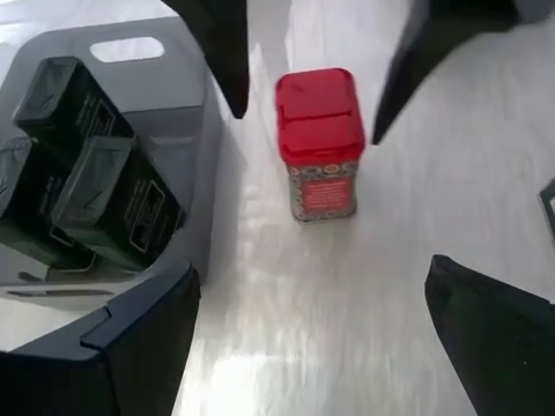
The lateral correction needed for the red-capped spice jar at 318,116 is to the right.
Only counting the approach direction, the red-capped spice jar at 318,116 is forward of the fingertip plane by 0.108 m.
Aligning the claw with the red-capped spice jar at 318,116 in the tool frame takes 0.011 m to the right and 0.035 m up.
